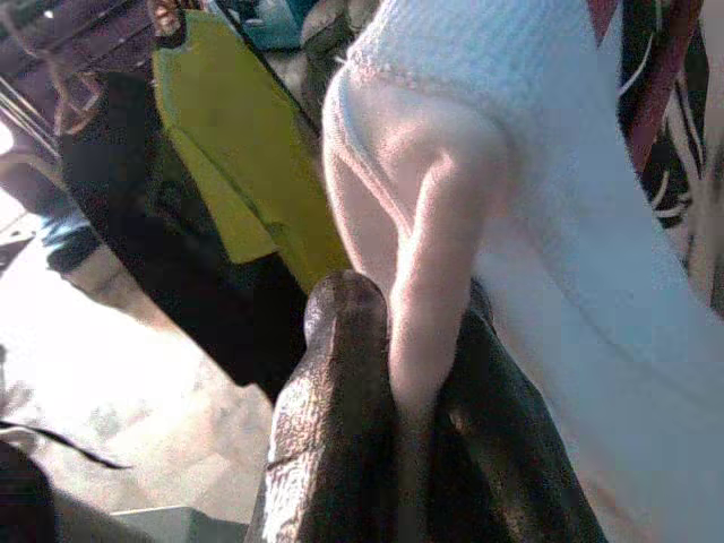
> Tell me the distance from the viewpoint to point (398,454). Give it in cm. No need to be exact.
6 cm
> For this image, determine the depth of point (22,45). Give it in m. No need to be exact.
0.56 m
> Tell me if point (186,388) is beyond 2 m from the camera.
no
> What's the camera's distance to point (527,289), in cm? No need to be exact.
10 cm
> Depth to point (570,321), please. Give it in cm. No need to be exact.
10 cm
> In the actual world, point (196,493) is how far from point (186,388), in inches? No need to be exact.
11 in
